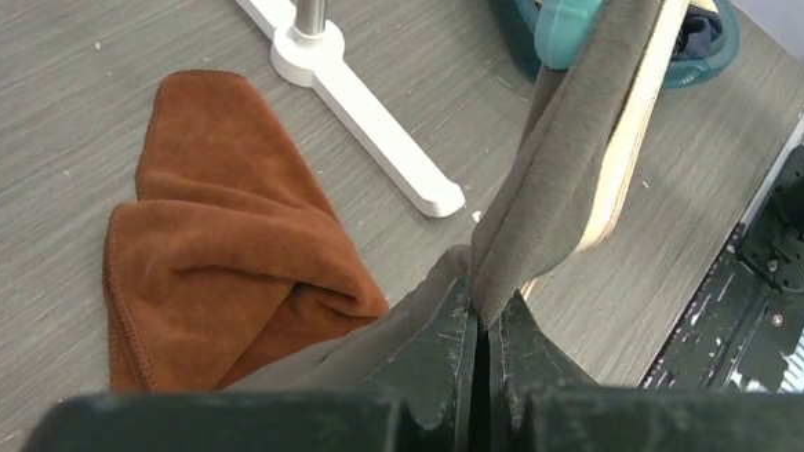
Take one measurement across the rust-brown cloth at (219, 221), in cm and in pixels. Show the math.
Physical size ~ 15.3 cm
Endpoints: (104, 272), (315, 179)
Size in pixels = sqrt((315 - 104)**2 + (272 - 179)**2) = 231 px
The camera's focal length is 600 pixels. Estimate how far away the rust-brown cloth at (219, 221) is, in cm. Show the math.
Distance from the camera = focal length * physical size / size in pixels = 600 * 15.3 / 231 = 39.7 cm
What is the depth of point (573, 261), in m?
0.51
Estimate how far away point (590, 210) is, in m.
0.13
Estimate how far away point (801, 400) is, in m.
0.03
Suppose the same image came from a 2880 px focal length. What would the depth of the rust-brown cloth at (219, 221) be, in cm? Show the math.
Distance from the camera = focal length * physical size / size in pixels = 2880 * 15.3 / 231 = 190.8 cm
